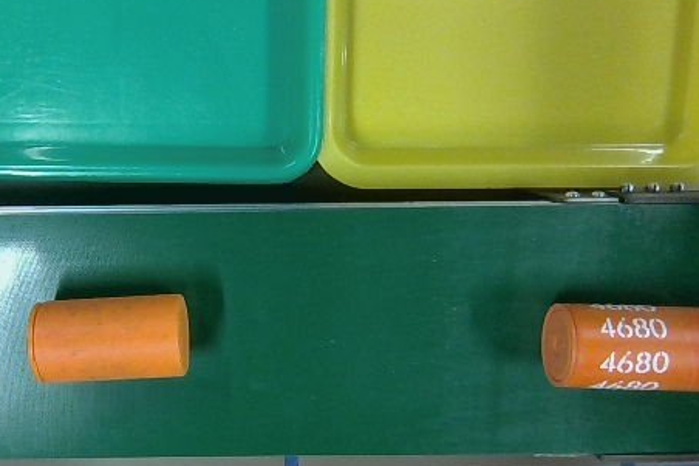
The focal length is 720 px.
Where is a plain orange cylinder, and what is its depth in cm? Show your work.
Position in the image: (126, 336)
Edges: (28, 343), (190, 334)
Size in the image = √((190 - 28)² + (343 - 334)²) = 162 px
Actual size ≈ 8.7 cm
Distance = focal length × actual size / size in the image = 720 × 8.7 / 162 = 38.7 cm
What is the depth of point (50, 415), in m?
0.43
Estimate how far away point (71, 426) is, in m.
0.43
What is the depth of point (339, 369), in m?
0.42
